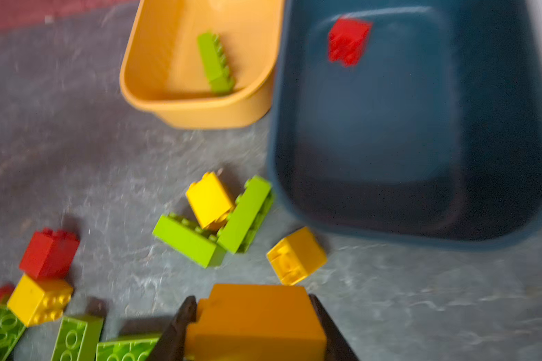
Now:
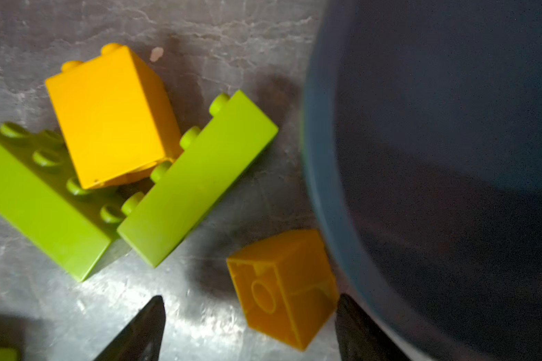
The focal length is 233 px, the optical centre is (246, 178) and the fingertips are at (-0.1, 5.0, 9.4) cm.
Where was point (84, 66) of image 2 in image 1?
[197, 183]
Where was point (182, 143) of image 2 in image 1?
[236, 201]
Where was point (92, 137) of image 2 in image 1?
[204, 207]
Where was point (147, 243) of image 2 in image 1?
[230, 243]
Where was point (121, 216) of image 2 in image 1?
[217, 236]
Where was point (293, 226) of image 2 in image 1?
[294, 230]
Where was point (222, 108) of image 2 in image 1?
[249, 184]
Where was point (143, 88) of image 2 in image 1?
[219, 185]
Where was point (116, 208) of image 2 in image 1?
[214, 234]
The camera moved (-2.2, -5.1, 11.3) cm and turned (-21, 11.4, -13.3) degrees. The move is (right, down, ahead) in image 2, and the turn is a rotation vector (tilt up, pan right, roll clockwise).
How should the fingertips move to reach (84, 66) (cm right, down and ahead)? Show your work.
Match in image 1: (197, 183)
Lens distortion: small
Corrected for the turn = (197, 183) rotated by (21, -11.4, 13.3) degrees = (151, 72)
Parallax in x = 151 − 84 = 67 px
Pixels from centre = 151 − 246 = -95 px
Depth = (focal length × move right − pixels from centre × move ahead) / parallax = (233 × (-2.2) − (-95) × 11.3) / 67 = (-512.6 − (-1073.5)) / 67 = 560.9 / 67 = 8.4 cm
Right of the camera ≈ -5.9 cm
Down from the camera ≈ -3.7 cm
Offset = (right, down, depth) − fingertips = (-5.9, -3.7, 8.4) − (-0.1, 5.0, 9.4) = (-5.8, -8.7, -1.0) cm
Between the fingers? no
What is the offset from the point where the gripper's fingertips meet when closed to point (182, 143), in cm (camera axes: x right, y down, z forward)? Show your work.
Match in image 1: (236, 201)
Lens distortion: small, but non-square pixels can throw off triangulation
Estimated depth ≈ 8.4 cm
Right of the camera = (x − centre x) × depth / focal length = (182 − 246) × 8.4 / 233 = -2.3 cm
Down from the camera = (y − centre y) × depth / focal length = (143 − 178) × 8.4 / 233 = -1.3 cm
Offset = (right, down, depth) − fingertips = (-2.3, -1.3, 8.4) − (-0.1, 5.0, 9.4) = (-2.2, -6.3, -1.0) cm
Between the fingers? no
